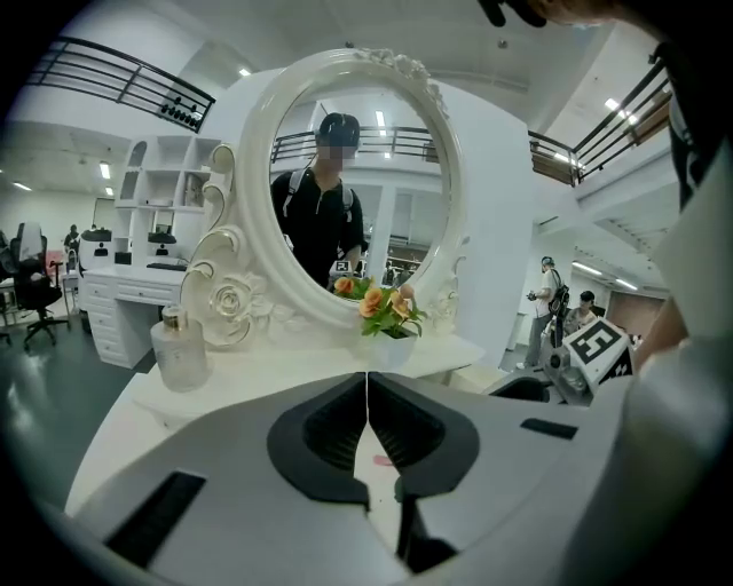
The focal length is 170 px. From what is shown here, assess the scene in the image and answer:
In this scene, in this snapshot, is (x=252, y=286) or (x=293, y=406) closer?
(x=293, y=406)

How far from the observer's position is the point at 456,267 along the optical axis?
47.5 centimetres

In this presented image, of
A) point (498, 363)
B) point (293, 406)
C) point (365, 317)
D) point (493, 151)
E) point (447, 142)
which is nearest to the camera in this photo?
point (293, 406)

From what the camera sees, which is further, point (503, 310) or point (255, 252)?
point (503, 310)

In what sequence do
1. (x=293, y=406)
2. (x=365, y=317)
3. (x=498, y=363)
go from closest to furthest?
1. (x=293, y=406)
2. (x=365, y=317)
3. (x=498, y=363)

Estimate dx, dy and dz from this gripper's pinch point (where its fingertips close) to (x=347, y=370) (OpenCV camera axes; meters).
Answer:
(-0.038, 0.084, 0.170)

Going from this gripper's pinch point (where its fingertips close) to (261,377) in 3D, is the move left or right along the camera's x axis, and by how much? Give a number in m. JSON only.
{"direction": "left", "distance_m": 0.159}

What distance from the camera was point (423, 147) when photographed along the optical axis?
247.8 cm

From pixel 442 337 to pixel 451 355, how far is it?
11.5 centimetres

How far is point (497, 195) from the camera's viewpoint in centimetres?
55.5

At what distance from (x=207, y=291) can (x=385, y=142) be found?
3741 mm

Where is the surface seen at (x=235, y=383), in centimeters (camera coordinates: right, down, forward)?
(-17.6, 12.7, 18.5)

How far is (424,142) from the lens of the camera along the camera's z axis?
246.3 centimetres

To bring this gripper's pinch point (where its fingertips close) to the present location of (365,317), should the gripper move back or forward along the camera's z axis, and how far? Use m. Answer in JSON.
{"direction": "forward", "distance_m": 0.186}

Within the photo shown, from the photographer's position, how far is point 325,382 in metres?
0.090

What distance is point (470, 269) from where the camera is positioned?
533 millimetres

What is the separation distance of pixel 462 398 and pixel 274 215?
11.69 inches

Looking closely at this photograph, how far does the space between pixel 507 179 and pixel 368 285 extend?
817mm

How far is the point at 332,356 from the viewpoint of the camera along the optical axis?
1.035ft

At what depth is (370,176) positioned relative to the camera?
2.783m

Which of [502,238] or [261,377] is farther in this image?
[502,238]

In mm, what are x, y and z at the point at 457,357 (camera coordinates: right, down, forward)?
(234, 170, 391)

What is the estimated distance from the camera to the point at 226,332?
231 mm

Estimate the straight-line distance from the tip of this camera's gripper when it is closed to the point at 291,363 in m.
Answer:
0.218

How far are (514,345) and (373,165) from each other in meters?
4.333

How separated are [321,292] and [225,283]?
15.4 cm

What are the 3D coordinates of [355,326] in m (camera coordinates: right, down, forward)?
(-0.019, 0.072, 0.336)
